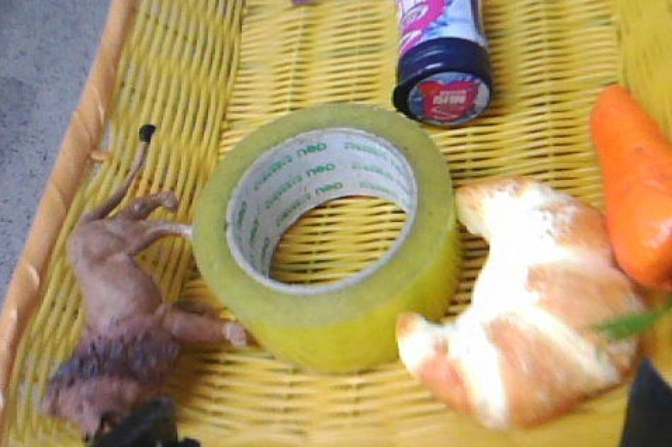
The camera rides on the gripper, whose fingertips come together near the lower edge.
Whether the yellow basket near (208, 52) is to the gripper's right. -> no
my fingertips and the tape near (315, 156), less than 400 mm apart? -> yes
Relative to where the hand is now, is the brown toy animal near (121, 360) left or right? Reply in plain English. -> Aligning the TCP with the brown toy animal near (121, 360) requires a shift to the left.
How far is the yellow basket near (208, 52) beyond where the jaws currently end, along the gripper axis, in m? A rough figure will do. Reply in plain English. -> The fingertips would draw level with the yellow basket near (208, 52) after a forward move of 0.31 m.
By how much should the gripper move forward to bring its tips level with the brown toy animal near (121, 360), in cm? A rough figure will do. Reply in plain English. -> Along where the gripper points, the separation between its tips and the brown toy animal near (121, 360) is 14 cm.
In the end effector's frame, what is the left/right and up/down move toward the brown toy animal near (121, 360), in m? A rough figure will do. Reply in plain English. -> To line the gripper up with the brown toy animal near (121, 360) in its own frame, it should move 0.11 m left and 0.06 m down.
